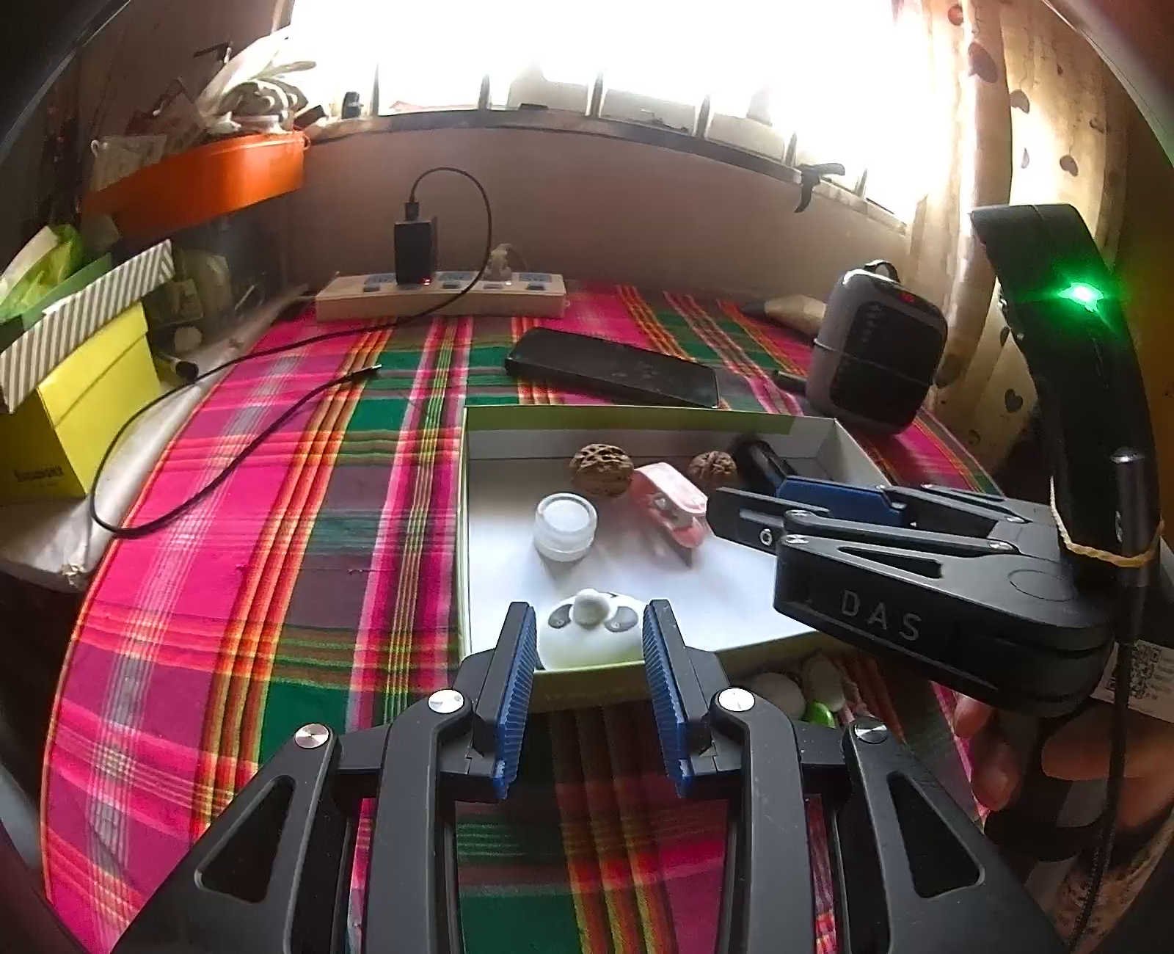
(1) If an editor dragged the two together until they overlapped, respecting occlusion by depth, which of the black phone near x=580, y=362 or the pink stapler-like clip near x=666, y=494 would stay fully visible?
Solution: The pink stapler-like clip
(2) If a photographer sorted just the white rounded gadget near x=593, y=627 and the black phone near x=580, y=362 into near and far layers, would the black phone near x=580, y=362 go in the foreground or the background?
Solution: The background
